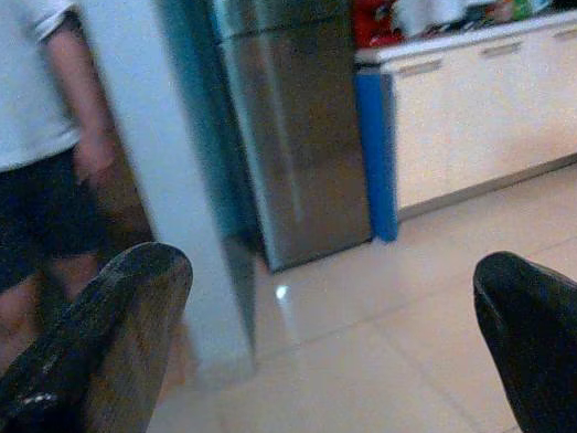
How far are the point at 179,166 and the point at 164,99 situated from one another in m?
0.146

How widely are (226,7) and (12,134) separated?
73.3cm

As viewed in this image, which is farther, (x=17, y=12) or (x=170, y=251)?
(x=17, y=12)

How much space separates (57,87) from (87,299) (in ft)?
3.401

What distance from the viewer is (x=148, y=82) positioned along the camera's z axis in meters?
0.943

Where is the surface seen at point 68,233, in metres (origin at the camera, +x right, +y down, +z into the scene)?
(-0.512, 0.040, 1.042)

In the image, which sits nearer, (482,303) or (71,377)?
(71,377)

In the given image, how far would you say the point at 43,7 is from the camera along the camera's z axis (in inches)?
34.77

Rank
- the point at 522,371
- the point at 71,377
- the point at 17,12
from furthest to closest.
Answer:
the point at 17,12 > the point at 522,371 > the point at 71,377

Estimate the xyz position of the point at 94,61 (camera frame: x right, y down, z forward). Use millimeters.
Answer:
(-403, -321, 938)

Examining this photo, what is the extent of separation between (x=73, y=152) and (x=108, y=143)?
0.081 meters

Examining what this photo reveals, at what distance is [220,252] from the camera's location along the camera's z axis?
1.114 m

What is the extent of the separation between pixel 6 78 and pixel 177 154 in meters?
0.349

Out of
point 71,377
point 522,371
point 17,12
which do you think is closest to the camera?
point 71,377

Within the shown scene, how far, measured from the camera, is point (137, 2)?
899 mm

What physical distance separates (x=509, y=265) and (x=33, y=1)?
41.10 inches

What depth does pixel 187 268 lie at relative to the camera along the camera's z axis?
4.03 inches

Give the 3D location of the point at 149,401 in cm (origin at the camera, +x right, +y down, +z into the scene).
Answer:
(-2.6, 3.4, 8.2)

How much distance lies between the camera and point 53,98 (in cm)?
95.3

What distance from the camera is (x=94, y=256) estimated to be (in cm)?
110.7

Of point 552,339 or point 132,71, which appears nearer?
point 552,339

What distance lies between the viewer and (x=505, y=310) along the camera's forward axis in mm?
86

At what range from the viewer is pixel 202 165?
108.6 centimetres
